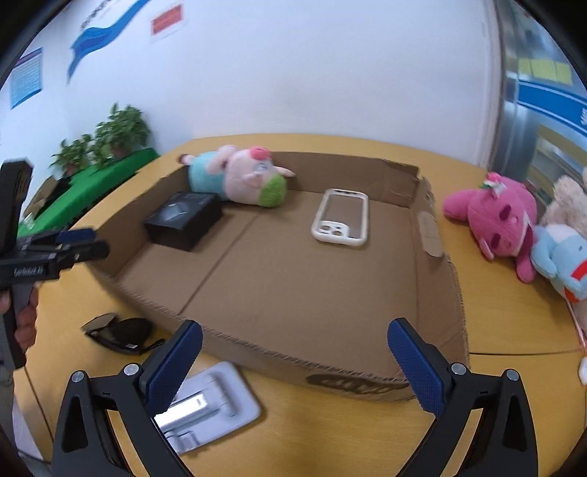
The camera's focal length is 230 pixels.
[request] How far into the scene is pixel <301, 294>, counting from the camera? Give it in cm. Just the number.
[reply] 24
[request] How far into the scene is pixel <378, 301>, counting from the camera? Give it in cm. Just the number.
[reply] 23
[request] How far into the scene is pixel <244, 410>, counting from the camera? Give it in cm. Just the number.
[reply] 15
